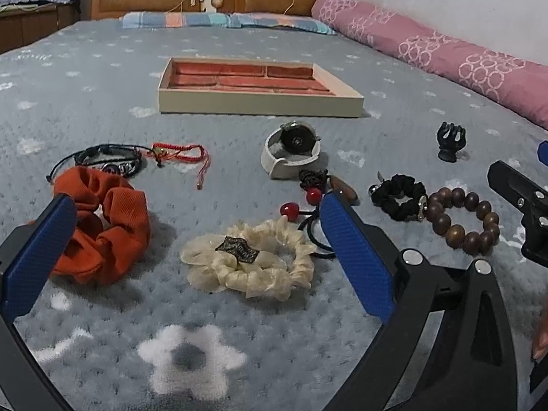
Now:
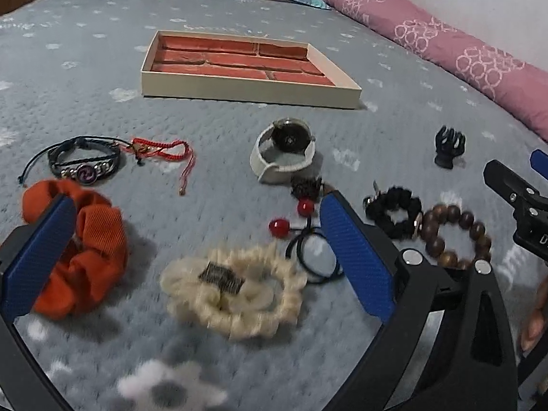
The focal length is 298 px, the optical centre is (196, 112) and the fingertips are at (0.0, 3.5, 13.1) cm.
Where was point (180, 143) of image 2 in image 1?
[196, 146]
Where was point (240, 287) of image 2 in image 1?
[255, 257]
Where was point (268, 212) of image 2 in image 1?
[279, 201]
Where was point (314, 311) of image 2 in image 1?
[326, 280]
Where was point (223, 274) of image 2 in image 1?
[239, 245]
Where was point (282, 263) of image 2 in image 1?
[293, 233]
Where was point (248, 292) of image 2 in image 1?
[263, 263]
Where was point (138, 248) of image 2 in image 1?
[160, 232]
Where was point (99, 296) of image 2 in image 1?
[123, 268]
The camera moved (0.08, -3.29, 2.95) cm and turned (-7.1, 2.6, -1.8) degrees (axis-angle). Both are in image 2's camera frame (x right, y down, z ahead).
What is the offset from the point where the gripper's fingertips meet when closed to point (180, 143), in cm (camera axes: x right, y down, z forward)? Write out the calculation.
Same point in image 1: (196, 146)
Lens distortion: small
Without the rotation = (196, 146) rotated by (7.1, -2.6, 1.8) degrees = (182, 109)
Shift in y = 109 - 143 = -34 px
Pixels from centre = 109 - 112 = -3 px
Depth = (focal length × move down - pixels from centre × move ahead) / shift = (298 × (-3.29) - (-3) × 2.95) / (-34) = (-980.42 - (-8.85)) / (-34) = -971.57 / (-34) = 28.6 cm
Right of the camera = (x - centre x) × depth / focal length = (180 - 196) × 28.6 / 298 = -1.5 cm
Down from the camera = (y - centre y) × depth / focal length = (143 - 112) × 28.6 / 298 = 3.0 cm
Offset = (right, down, depth) - fingertips = (-1.5, 3.0, 28.6) - (0.0, 3.5, 13.1) = (-1.5, -0.5, 15.5) cm
Is that point where the fingertips would close? no
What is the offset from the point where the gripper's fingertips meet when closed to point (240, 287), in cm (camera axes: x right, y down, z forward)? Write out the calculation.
Same point in image 1: (255, 257)
Lens distortion: too large to triangulate
Depth by eye ≈ 15.6 cm
Right of the camera ≈ 2.7 cm
Down from the camera ≈ 10.6 cm
Offset = (right, down, depth) - fingertips = (2.7, 10.6, 15.6) - (0.0, 3.5, 13.1) = (2.7, 7.1, 2.5) cm
Is that point where the fingertips would close? no
